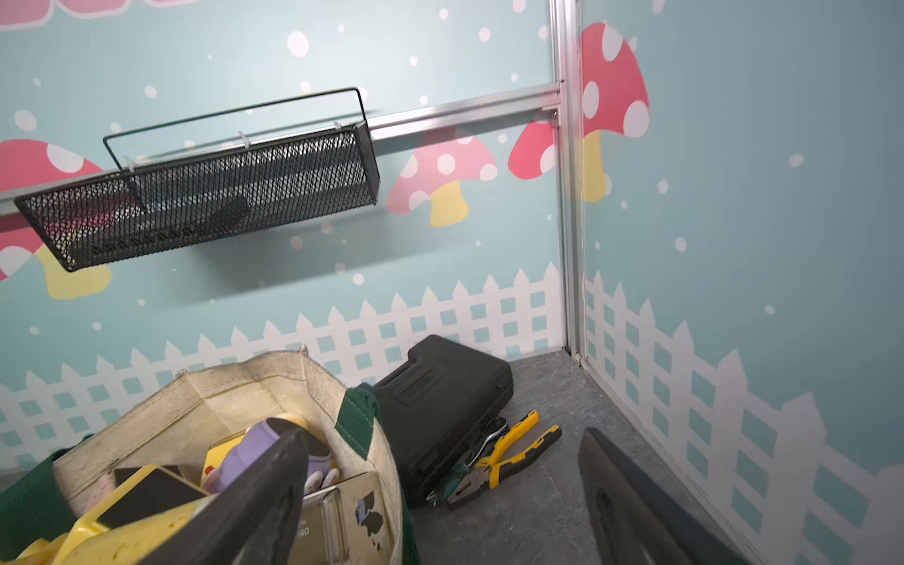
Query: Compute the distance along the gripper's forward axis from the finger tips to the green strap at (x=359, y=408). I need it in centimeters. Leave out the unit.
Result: 11.8
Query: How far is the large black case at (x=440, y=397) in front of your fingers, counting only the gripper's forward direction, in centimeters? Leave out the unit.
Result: 27.2
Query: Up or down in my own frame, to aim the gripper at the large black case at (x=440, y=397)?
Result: down
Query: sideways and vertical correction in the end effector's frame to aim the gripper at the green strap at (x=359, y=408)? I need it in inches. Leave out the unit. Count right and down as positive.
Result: -2.7, 4.5
